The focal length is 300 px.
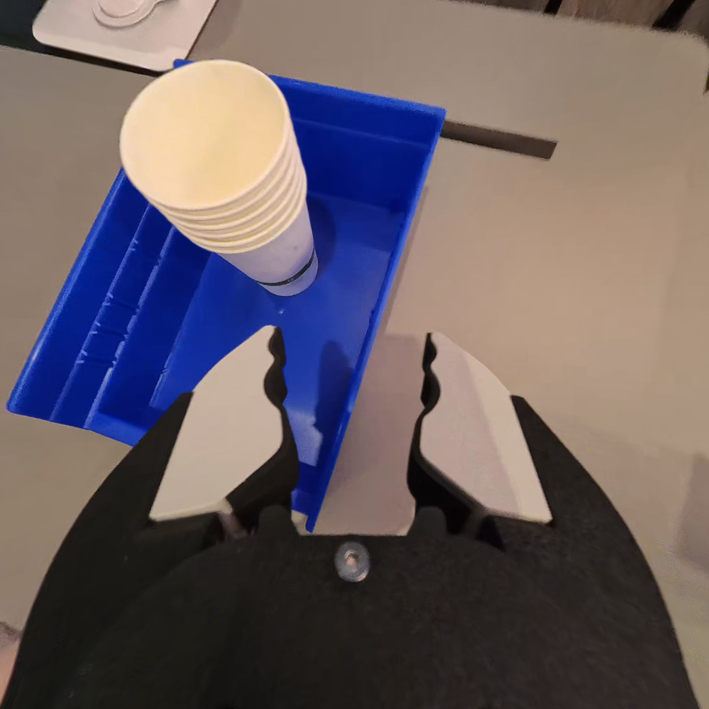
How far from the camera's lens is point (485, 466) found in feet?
0.225

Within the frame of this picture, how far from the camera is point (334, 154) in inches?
10.26

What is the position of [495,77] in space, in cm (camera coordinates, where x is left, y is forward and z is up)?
(-15.2, 32.0, 29.8)

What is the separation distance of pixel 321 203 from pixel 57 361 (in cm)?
25.8

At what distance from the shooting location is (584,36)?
1.048 ft

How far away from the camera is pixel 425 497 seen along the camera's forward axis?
0.239 ft

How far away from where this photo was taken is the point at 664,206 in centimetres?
27.9

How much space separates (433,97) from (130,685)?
0.443 m

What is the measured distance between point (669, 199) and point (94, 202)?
594 mm

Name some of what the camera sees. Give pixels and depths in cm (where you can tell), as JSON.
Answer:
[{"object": "nested cups", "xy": [218, 173], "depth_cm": 16.3}, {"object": "blue bin", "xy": [406, 215]}]

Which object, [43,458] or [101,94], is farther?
[101,94]

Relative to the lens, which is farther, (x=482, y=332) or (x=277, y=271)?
(x=482, y=332)

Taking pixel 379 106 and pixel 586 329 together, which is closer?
pixel 379 106

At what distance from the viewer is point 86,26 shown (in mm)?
376

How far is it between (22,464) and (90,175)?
12.60 inches

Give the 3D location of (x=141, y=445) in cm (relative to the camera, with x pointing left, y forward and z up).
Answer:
(5.1, 7.2, -2.2)

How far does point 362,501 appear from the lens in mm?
259

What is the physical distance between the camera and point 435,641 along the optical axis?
0.134ft
